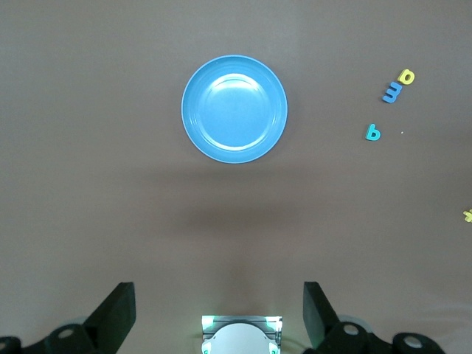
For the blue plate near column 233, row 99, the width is 20cm.
